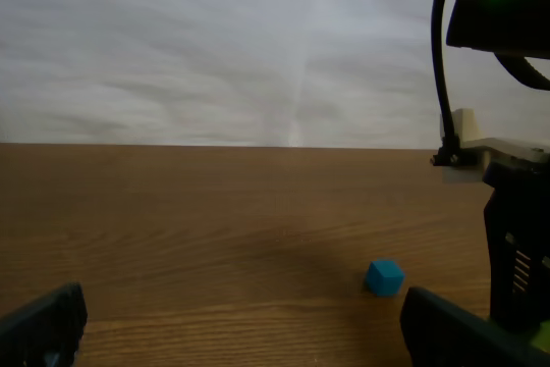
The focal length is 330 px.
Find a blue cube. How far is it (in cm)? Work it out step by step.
Position in the image: (384, 275)
Edge pixels: (377, 296), (391, 261)
Apparent size = √((391 − 377)² + (296 − 261)²) = 38 px
Physical size ≈ 4.0 cm
Distance from the camera = focal length × physical size ÷ apparent size = 330 × 4.0 ÷ 38 = 34.7 cm
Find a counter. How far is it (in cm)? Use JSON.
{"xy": [124, 224], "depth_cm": 41.2}
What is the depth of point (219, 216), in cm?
44.8
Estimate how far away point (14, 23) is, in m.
0.491
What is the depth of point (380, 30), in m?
0.600
